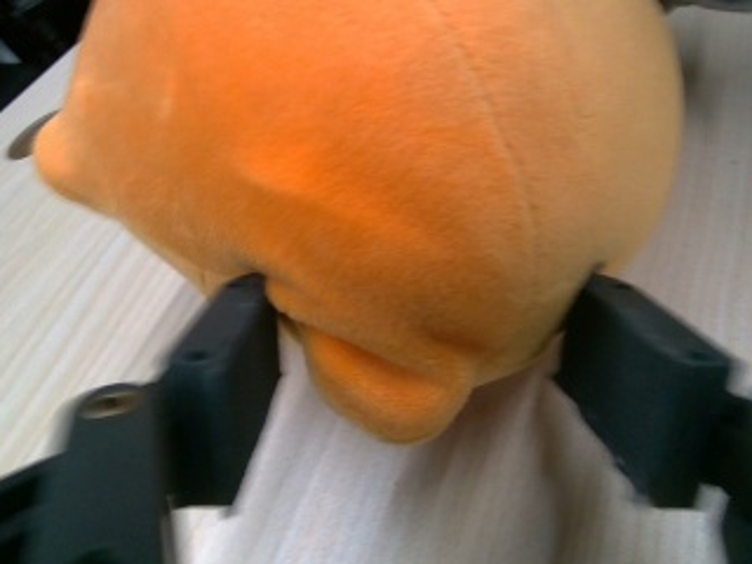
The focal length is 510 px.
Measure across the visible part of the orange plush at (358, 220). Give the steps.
Real span ≈ 9.9 cm
Edge pixels: (123, 220), (654, 220)
Span in pixels = 654 - 123 = 531 px
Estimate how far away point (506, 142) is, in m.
0.07
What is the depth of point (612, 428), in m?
0.08
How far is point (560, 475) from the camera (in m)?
0.11
